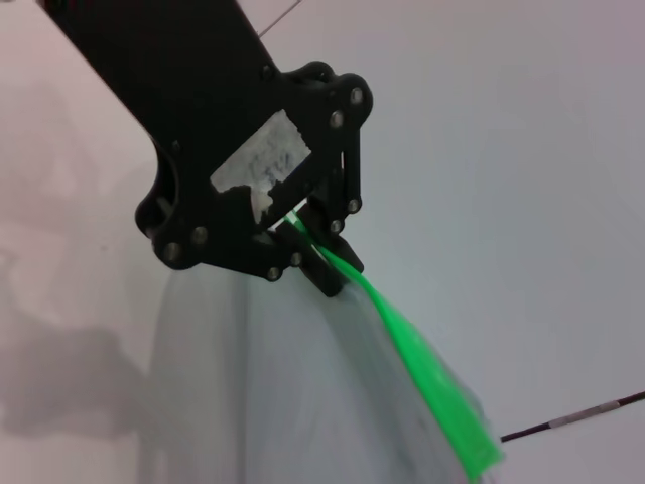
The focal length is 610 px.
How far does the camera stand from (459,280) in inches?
17.52

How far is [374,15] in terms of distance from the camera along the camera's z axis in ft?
1.727

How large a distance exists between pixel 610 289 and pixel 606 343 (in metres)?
0.033

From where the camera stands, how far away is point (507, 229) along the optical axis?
0.427 meters

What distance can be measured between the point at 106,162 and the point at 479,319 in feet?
0.875

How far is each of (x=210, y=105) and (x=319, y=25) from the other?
0.448 meters

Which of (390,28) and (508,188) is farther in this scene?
(390,28)

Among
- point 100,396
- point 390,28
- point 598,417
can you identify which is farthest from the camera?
point 390,28

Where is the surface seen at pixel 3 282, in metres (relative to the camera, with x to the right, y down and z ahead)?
(-0.150, 0.018, 0.284)

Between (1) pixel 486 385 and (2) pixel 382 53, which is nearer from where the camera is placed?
(1) pixel 486 385

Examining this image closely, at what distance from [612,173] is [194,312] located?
274 millimetres

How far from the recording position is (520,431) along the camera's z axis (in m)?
0.403

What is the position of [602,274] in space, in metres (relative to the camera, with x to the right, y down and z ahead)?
(0.170, 0.020, 0.385)

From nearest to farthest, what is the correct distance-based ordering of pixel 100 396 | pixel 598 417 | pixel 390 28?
1. pixel 100 396
2. pixel 598 417
3. pixel 390 28

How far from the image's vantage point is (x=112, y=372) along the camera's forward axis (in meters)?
0.306

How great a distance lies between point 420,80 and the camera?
1.604 feet

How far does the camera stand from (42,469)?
262mm

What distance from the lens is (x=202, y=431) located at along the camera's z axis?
333 mm

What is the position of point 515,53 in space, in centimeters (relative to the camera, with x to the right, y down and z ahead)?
(13.4, -13.6, 44.2)

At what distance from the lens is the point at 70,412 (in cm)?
28.2

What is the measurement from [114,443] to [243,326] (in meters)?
0.101

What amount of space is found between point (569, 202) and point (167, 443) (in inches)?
11.28
